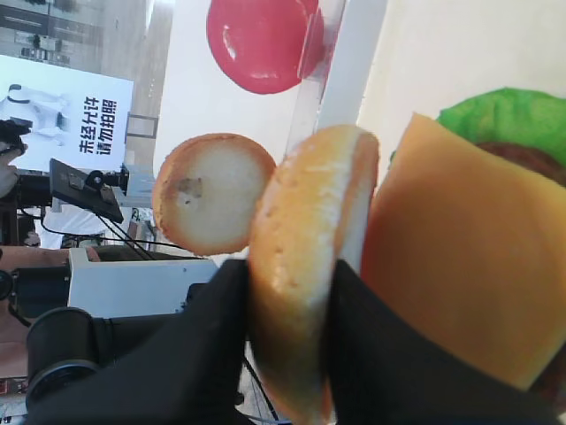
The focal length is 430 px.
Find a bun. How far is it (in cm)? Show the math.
Position in the image: (213, 179)
Edges: (188, 250), (229, 134)
Size in the image = √((229 - 188)² + (250 - 134)²) = 123 px
Real size ≈ 9.0 cm
Depth = focal length × real size / size in the image = 430 × 9.0 / 123 = 31.5 cm
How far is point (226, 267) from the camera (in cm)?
11.1
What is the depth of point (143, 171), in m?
1.156
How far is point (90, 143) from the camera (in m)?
2.506
